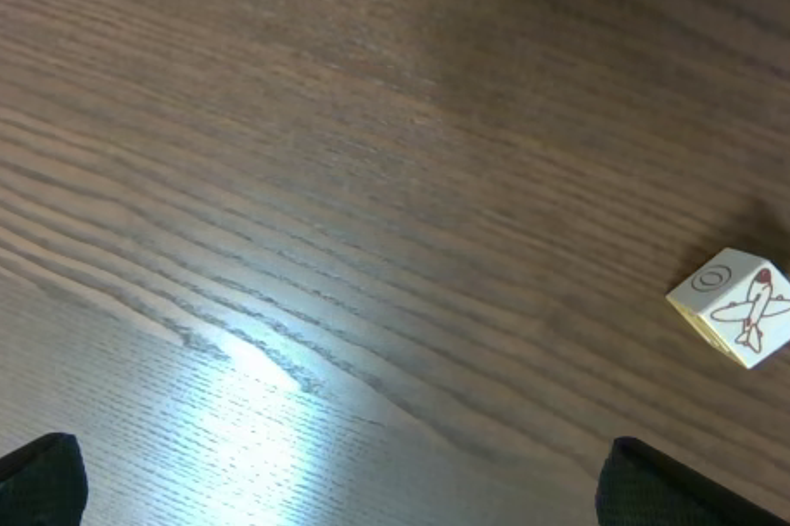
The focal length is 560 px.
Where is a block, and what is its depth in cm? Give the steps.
Location: (737, 300)
Edges: (707, 339), (780, 271)
Apparent size = sqrt((780 - 707)^2 + (339 - 271)^2) = 100 px
True size: about 3.4 cm
Distance from the camera = focal length * true size / apparent size = 560 * 3.4 / 100 = 19.0 cm
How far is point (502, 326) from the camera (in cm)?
24.8
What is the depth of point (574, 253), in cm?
23.8
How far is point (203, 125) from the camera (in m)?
0.251
